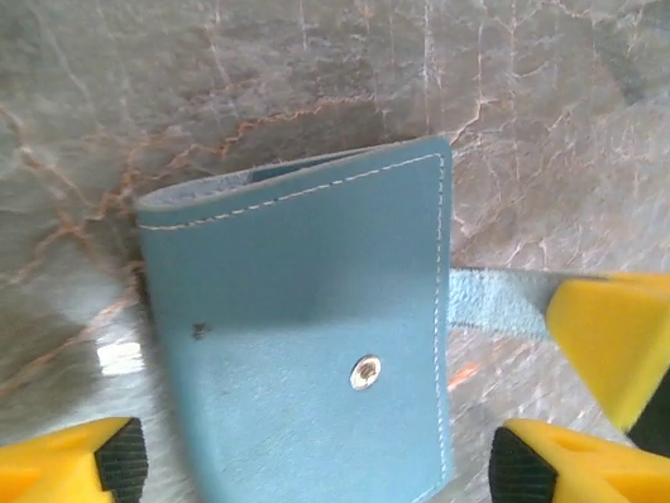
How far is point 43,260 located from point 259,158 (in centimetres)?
4.7

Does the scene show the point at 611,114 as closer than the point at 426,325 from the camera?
No

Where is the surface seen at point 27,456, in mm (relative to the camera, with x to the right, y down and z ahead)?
(-46, 31, 71)

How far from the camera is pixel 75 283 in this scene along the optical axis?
0.091m

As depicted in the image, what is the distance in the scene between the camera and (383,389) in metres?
0.126

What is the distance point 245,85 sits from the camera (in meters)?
0.101

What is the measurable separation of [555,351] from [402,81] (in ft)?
0.523

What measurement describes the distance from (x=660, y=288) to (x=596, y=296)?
14 millimetres

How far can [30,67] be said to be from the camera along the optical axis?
77 mm

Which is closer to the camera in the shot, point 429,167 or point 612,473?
point 612,473

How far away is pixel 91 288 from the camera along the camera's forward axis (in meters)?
0.093

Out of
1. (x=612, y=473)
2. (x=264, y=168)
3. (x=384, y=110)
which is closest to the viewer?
(x=612, y=473)

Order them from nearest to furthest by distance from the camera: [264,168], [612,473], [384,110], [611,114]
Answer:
[612,473] < [264,168] < [384,110] < [611,114]

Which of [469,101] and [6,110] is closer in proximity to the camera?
[6,110]

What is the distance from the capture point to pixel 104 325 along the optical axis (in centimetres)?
9.7

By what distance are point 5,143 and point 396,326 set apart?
0.290 ft

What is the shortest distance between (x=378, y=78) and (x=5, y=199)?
0.275 ft

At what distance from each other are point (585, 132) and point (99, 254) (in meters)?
0.173

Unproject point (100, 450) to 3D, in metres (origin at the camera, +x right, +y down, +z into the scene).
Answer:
(-0.036, 0.031, 0.075)

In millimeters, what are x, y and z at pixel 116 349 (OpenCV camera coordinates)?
(-45, 20, 100)

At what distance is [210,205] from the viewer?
0.085 meters

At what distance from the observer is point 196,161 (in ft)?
0.325

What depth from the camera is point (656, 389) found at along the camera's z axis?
116mm
